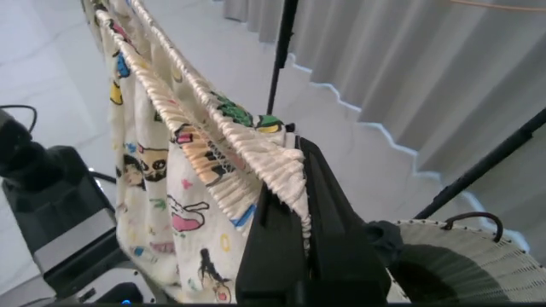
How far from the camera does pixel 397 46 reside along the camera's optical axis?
1269 millimetres

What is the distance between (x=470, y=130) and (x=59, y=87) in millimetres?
1989

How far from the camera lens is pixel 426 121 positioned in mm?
1337

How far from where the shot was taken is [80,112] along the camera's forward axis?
1.330 metres

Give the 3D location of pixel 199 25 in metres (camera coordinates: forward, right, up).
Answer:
(2.010, -0.525, 0.943)

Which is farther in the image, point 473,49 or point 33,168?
point 473,49

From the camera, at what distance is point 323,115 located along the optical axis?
1604 millimetres

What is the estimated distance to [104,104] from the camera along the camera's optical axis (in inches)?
54.75

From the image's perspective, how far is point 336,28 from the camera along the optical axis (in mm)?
1504

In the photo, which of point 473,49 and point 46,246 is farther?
point 473,49

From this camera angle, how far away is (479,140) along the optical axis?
116.5 cm

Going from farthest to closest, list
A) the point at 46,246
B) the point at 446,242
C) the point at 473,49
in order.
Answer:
the point at 473,49 → the point at 446,242 → the point at 46,246

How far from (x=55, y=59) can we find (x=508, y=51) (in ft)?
7.054

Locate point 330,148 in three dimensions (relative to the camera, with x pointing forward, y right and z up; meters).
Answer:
(1.449, 0.316, 0.024)

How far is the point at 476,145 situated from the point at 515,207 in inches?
12.20

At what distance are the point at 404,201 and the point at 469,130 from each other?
0.417m

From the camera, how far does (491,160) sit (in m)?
0.602

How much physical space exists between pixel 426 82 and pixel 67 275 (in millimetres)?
1437

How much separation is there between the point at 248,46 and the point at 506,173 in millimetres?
1629

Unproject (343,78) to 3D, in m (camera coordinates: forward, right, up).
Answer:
(1.647, 0.437, 0.452)

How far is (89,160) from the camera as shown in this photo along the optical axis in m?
1.182

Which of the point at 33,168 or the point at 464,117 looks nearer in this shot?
the point at 33,168

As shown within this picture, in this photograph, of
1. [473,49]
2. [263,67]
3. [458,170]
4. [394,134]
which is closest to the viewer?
[473,49]
